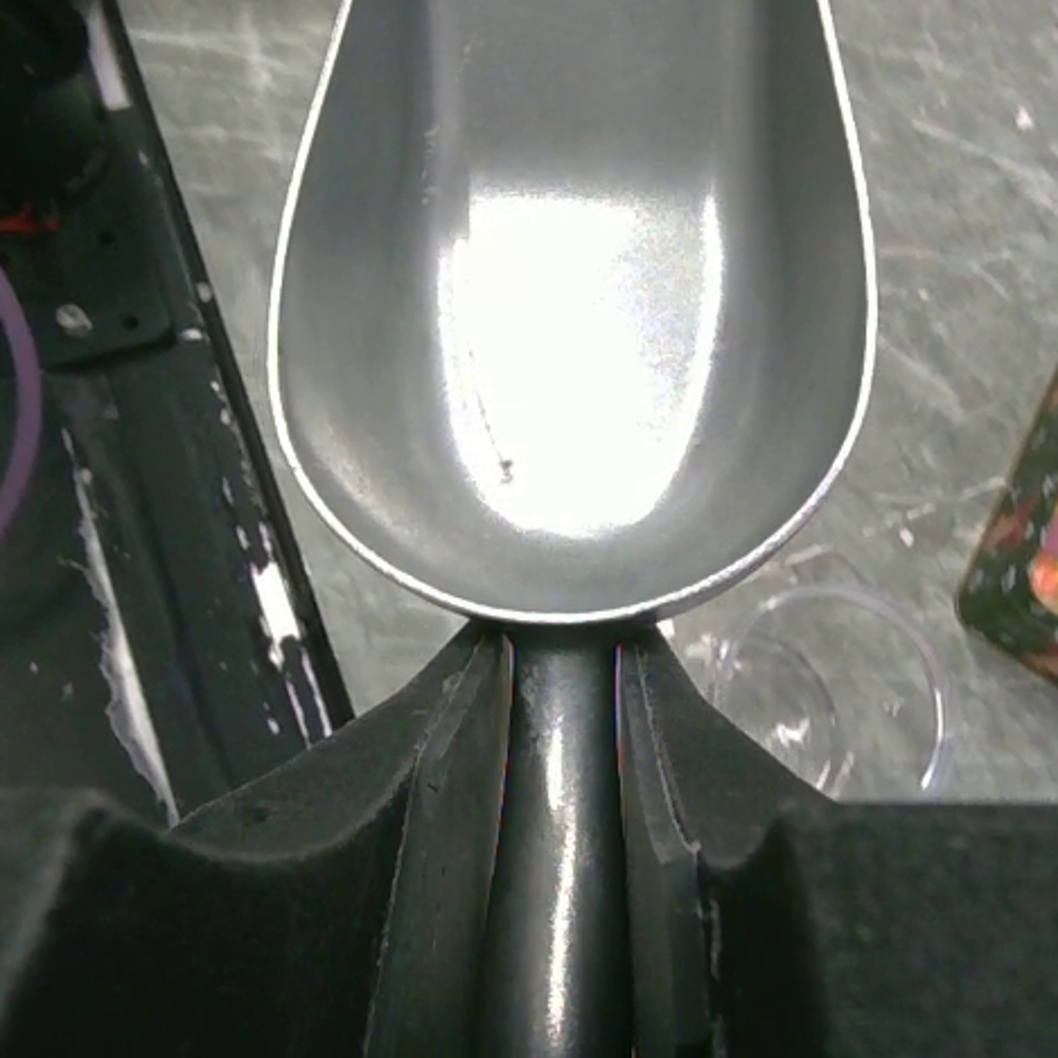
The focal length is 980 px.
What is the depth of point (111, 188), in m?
0.411
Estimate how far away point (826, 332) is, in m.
0.137
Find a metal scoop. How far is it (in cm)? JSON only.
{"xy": [571, 292], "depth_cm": 15.7}
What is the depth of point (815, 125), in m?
0.140
